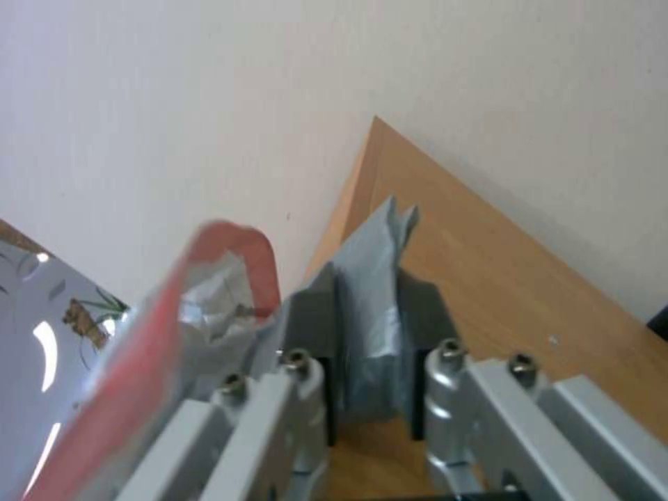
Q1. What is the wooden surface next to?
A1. The wooden surface is next to a pale, plain wall.

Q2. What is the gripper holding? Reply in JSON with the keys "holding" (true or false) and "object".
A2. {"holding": true, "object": "crumpled grey plastic-like material"}

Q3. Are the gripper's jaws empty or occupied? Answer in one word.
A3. Occupied

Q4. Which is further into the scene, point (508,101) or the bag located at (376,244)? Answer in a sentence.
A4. When point (508,101) and the bag located at (376,244) are compared by camera distance, the farther is point (508,101).

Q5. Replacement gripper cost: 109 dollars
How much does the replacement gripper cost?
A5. The replacement gripper costs 109 dollars.

